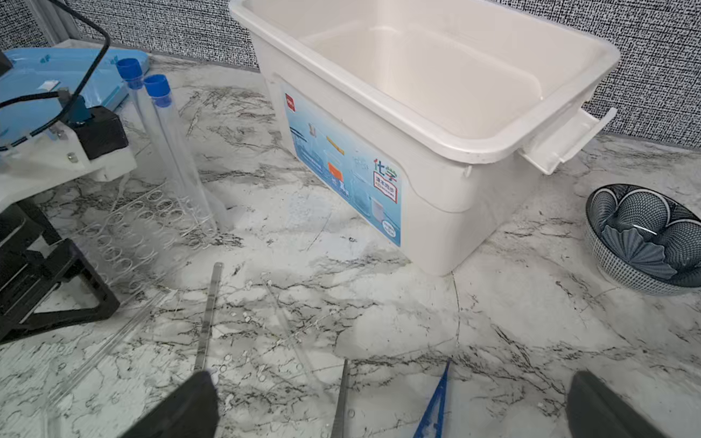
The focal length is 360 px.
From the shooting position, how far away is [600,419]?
0.078 m

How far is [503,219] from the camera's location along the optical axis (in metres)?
0.369

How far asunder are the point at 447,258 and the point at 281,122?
250 mm

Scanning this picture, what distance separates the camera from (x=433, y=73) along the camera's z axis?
1.512 ft

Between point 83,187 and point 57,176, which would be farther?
point 83,187

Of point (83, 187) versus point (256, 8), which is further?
point (83, 187)

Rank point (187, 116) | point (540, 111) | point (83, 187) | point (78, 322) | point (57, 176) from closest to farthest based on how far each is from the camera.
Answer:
point (540, 111)
point (57, 176)
point (78, 322)
point (83, 187)
point (187, 116)

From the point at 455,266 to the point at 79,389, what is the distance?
0.313 metres

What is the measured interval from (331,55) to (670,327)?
45.8cm

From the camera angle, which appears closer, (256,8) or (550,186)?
(256,8)

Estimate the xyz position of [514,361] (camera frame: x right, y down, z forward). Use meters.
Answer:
(0.138, 0.111, 0.298)

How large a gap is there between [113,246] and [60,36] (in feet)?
1.996

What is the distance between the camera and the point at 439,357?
11.97 inches

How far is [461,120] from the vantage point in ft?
1.499

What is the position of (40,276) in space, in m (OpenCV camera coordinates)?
(-0.199, 0.033, 0.266)

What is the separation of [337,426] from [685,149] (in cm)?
62.3

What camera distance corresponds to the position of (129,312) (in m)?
0.350

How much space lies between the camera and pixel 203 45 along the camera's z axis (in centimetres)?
69.3

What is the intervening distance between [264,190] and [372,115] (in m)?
0.212

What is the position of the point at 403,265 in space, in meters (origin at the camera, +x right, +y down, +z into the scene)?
(0.055, 0.042, 0.364)

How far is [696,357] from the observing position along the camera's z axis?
0.942 feet

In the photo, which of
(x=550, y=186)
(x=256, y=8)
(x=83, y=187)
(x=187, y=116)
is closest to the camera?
(x=256, y=8)

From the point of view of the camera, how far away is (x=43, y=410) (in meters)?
0.303
